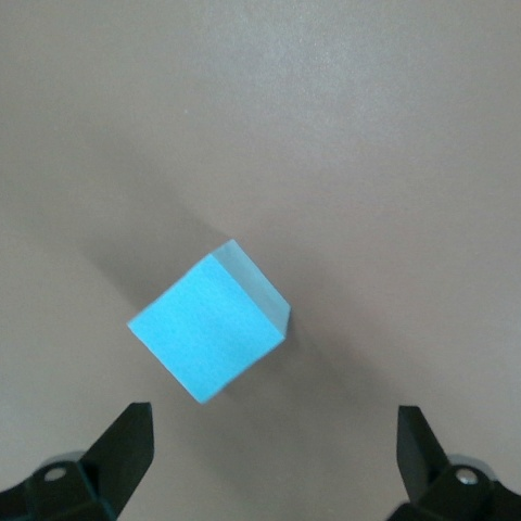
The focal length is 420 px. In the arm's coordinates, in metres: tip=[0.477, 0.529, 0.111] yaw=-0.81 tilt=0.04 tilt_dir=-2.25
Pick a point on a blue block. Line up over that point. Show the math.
Blue block: at (220, 319)
Where the gripper would land: (287, 323)
Error right in the picture ≈ -0.033 m
Error up in the picture ≈ 0.022 m
Picture right, in the arm's axes = (cos(yaw), sin(yaw)) = (cos(-0.81), sin(-0.81)) = (0.689, -0.724)
Picture up, in the arm's axes = (-sin(yaw), cos(yaw)) = (0.724, 0.689)
Move = error right × picture right + error up × picture up = -0.033 × (0.689, -0.724) + 0.022 × (0.724, 0.689) = (-0.007, 0.039) m
New position = tip + move = (0.477, 0.529) + (-0.007, 0.039) = (0.470, 0.568) m
Distance to move = √((-0.007)² + 0.039²) = 0.040 m
Already lined up (within 0.02 m)? 0.040 ≥ 0.02, so no
